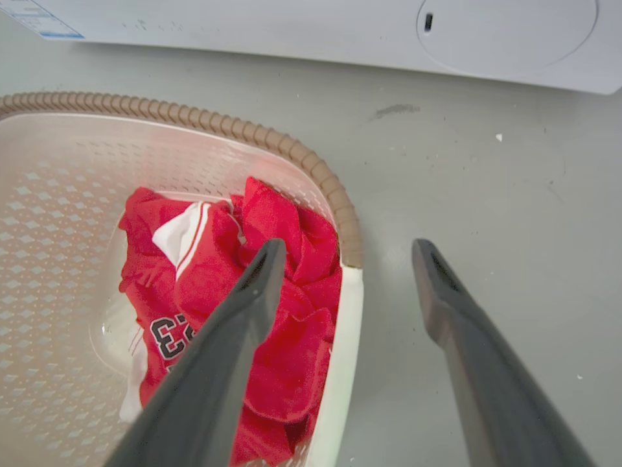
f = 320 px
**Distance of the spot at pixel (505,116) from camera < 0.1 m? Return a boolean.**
False

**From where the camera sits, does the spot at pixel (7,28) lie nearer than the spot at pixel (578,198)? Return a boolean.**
False

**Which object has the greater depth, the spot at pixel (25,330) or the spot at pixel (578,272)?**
spot at pixel (25,330)

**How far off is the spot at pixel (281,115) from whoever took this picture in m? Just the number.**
0.322

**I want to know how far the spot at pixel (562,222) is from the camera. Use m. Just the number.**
0.251

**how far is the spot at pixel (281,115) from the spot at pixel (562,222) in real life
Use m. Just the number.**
0.274

